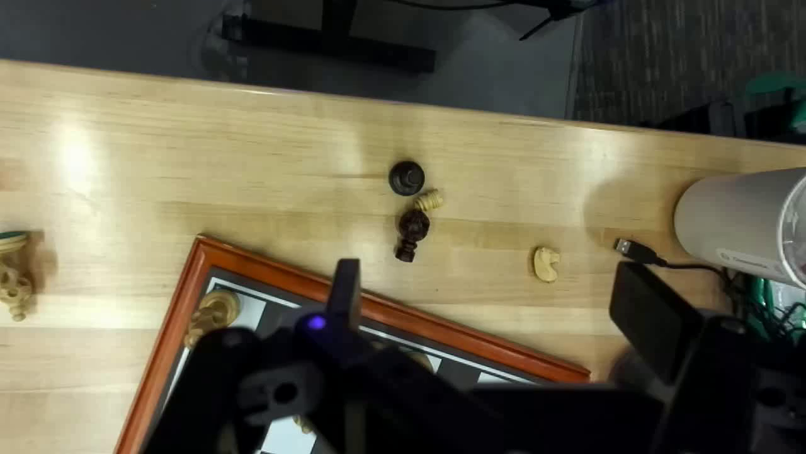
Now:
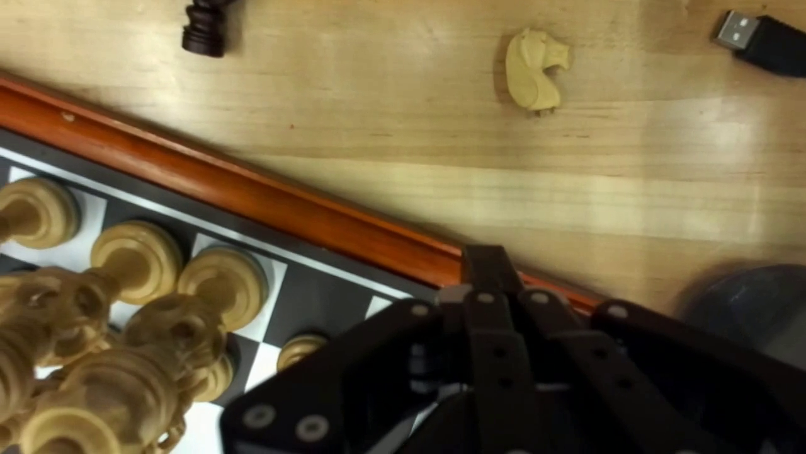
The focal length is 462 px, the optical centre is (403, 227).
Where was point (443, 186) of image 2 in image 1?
[505, 315]
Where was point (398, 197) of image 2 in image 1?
[485, 321]
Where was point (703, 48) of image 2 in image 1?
[611, 252]
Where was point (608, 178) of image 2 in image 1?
[577, 308]
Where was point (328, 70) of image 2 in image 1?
[455, 263]
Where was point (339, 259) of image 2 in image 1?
[465, 354]
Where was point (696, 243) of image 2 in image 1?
[616, 337]
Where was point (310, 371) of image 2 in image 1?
on the gripper
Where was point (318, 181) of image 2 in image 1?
[447, 315]
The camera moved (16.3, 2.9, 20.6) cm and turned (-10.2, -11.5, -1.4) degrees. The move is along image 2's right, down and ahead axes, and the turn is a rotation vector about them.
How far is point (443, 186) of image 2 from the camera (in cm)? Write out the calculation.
Same point in image 1: (505, 315)
Lens distortion: small
Without the rotation = (505, 315) rotated by (10.2, 11.5, 1.4) degrees = (604, 238)
Disparity in x = 604 - 443 = 161 px
Pixels from centre = 604 - 403 = 201 px
Depth = (focal length · move right - pixels from centre · move ahead) / disparity = (462 · 16.3 - 201 · 20.6) / 161 = (7530.6 - 4140.6) / 161 = 3390 / 161 = 21.1 cm
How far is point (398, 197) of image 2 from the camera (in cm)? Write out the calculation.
Same point in image 1: (485, 321)
Lens distortion: small
Without the rotation = (485, 321) rotated by (10.2, 11.5, 1.4) degrees = (581, 243)
Disparity in x = 581 - 398 = 183 px
Pixels from centre = 581 - 403 = 178 px
Depth = (focal length · move right - pixels from centre · move ahead) / disparity = (462 · 16.3 - 178 · 20.6) / 183 = (7530.6 - 3666.8) / 183 = 3863.8 / 183 = 21.1 cm
